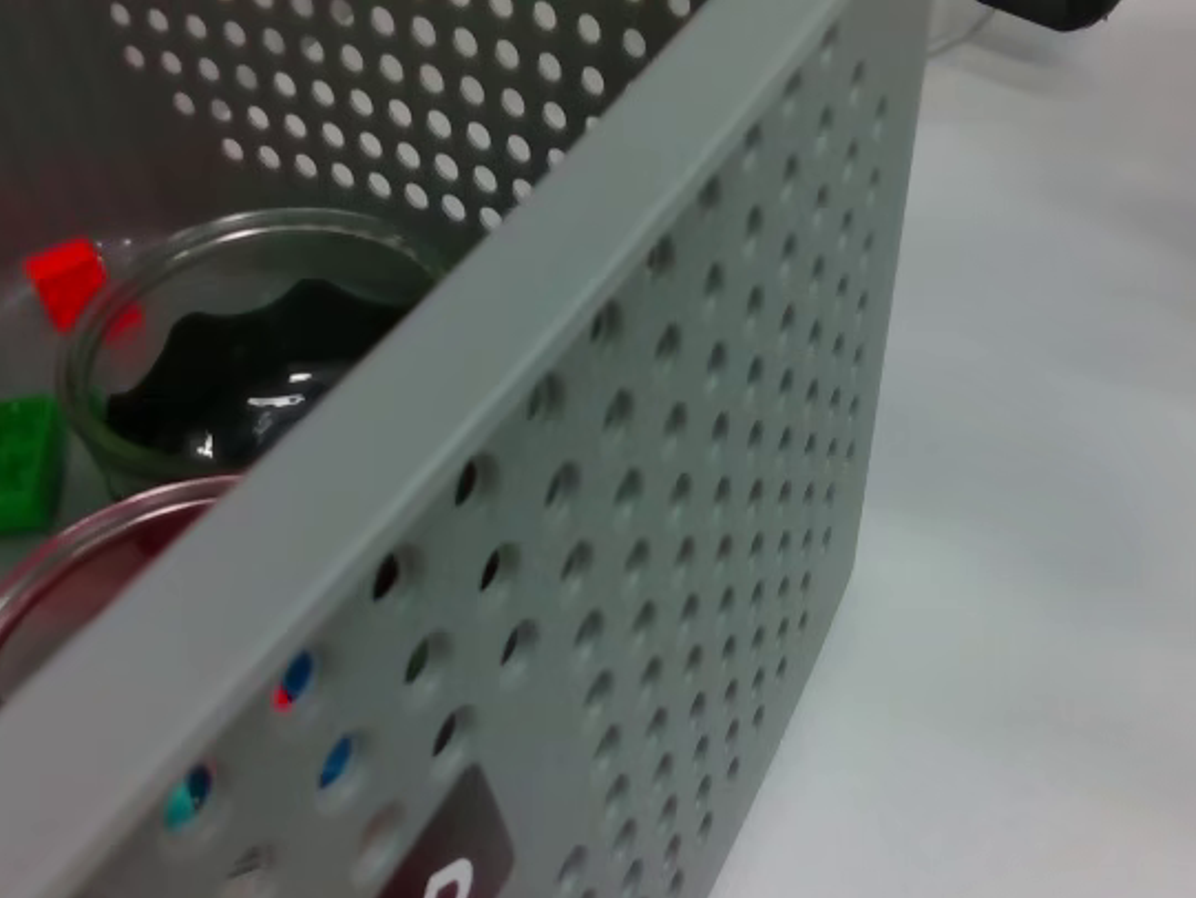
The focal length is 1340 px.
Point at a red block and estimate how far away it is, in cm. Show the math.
Position in the image: (69, 273)
Edge pixels: (40, 297), (103, 266)
Apparent span = √((103 - 40)² + (297 - 266)²) = 70 px
Real span ≈ 1.7 cm
Depth = focal length × real span / apparent span = 1340 × 1.7 / 70 = 32.5 cm
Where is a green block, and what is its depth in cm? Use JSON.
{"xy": [16, 447], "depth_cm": 29.2}
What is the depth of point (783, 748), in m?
0.249
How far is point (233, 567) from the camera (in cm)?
7.6
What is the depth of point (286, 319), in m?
0.287
